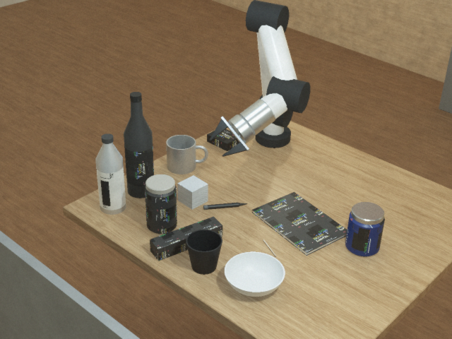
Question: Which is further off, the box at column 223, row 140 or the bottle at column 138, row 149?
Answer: the box

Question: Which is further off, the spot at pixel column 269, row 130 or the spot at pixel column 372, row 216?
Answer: the spot at pixel column 269, row 130

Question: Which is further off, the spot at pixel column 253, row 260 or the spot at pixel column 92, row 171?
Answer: the spot at pixel column 92, row 171

